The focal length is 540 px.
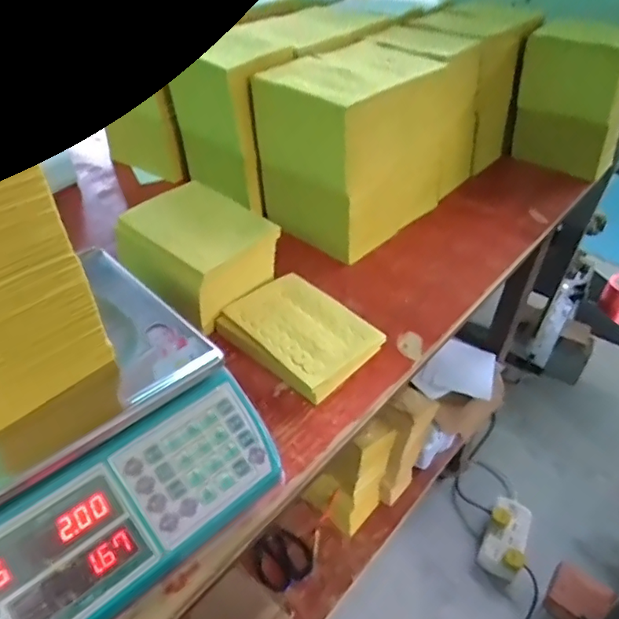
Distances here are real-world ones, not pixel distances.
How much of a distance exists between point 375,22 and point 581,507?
4.345 feet

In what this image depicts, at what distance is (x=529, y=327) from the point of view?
1.586 meters

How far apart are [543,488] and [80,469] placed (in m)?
1.380

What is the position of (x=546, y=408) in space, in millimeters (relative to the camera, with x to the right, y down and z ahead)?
(760, 316, 1730)

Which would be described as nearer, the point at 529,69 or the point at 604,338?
the point at 529,69

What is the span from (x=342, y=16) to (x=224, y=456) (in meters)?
0.729

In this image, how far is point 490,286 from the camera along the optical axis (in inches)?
28.91

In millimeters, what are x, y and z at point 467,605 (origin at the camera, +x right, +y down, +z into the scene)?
(360, 673, 1226)

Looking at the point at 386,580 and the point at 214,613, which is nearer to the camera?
the point at 214,613

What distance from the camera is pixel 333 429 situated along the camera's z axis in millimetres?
544

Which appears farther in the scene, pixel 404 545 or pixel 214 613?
pixel 404 545

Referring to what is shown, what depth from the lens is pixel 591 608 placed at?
3.559 feet

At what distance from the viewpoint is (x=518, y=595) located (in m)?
1.276

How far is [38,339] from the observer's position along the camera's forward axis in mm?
408

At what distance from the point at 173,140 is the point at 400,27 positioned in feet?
1.305

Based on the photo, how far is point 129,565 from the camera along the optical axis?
15.83 inches

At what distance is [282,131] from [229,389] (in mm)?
378

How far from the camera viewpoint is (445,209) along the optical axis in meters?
0.829

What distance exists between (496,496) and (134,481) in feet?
4.071

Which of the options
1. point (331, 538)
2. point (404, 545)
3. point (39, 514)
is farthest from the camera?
point (404, 545)

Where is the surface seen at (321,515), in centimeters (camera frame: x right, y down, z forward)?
(2.3, 38.7, 101.1)

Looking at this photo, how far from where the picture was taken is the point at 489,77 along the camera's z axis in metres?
0.840

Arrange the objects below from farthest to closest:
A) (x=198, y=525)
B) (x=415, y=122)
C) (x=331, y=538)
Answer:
(x=331, y=538) > (x=415, y=122) > (x=198, y=525)
